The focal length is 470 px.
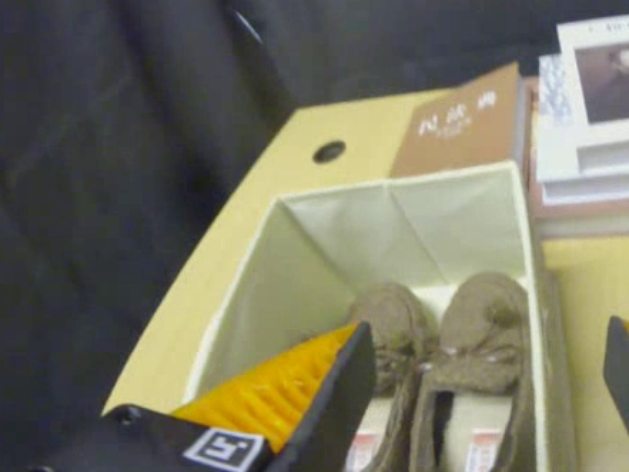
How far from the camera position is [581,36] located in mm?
447

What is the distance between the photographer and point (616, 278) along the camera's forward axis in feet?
1.16

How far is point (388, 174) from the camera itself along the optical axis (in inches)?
22.95

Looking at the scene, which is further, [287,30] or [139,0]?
[287,30]

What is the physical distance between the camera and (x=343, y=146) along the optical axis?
734 millimetres

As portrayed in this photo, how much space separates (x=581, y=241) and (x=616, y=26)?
0.33 m

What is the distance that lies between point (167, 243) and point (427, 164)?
609 millimetres

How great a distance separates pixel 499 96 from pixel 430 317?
309mm

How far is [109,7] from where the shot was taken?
0.74 meters

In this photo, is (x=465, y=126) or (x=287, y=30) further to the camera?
(x=287, y=30)

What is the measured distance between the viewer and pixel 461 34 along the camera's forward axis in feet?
2.50

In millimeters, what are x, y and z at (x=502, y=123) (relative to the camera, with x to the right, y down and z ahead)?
(198, -137, 454)

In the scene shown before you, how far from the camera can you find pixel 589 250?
38.4 centimetres

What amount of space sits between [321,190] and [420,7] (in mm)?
612

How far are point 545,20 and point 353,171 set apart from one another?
0.46m

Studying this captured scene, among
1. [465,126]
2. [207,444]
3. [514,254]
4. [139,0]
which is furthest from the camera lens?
[139,0]

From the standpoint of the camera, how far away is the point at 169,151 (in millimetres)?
906

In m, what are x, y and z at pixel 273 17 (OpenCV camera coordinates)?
(-0.118, -0.498, 0.880)

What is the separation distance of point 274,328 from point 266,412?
259 millimetres

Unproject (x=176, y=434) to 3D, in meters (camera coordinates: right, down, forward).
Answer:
(-0.035, 0.050, 0.092)

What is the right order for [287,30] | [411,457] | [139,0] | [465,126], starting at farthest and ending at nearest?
[287,30]
[139,0]
[465,126]
[411,457]

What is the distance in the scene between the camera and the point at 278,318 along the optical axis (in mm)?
372

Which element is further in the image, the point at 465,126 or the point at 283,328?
the point at 465,126
